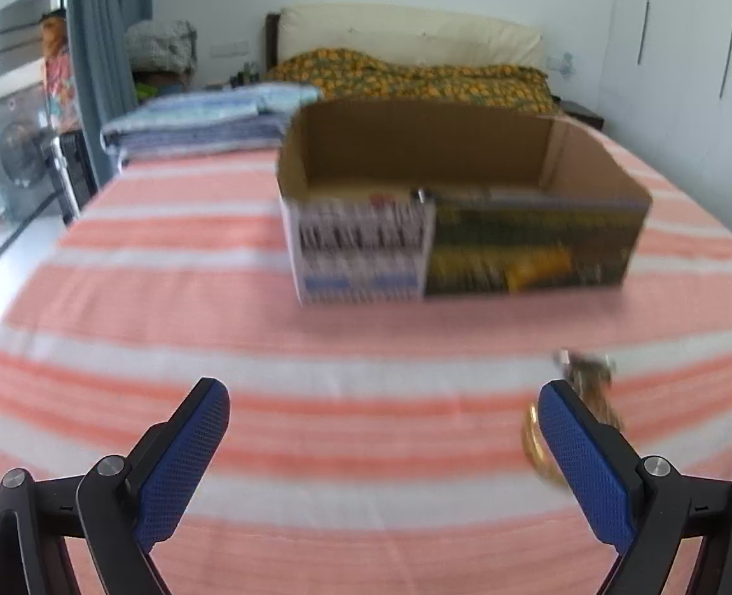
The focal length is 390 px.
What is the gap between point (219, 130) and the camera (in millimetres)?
480

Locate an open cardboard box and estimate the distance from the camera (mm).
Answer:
(468, 209), 229 mm

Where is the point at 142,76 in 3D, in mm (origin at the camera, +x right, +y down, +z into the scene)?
(-1309, -1241, 1733)

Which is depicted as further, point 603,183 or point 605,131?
point 605,131

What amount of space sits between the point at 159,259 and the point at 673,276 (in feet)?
1.609

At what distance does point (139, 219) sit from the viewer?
1.176 feet

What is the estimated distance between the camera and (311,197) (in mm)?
385

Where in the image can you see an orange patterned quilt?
(417,81)

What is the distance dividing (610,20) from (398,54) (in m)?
1.712

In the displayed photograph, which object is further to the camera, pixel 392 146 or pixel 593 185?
pixel 392 146

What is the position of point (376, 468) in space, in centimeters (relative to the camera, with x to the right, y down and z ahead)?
(0.4, 8.6, 18.5)

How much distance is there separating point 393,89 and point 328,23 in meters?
0.605

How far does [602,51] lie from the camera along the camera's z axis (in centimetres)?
209.1

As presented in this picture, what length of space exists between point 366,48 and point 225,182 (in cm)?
200.5

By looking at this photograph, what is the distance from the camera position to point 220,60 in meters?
2.081

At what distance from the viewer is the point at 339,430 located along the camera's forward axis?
201 millimetres

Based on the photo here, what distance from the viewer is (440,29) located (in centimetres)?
191.1

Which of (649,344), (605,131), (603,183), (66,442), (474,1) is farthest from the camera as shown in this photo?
(605,131)

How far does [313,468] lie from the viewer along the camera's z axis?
0.603 ft

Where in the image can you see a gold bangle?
[535,444]
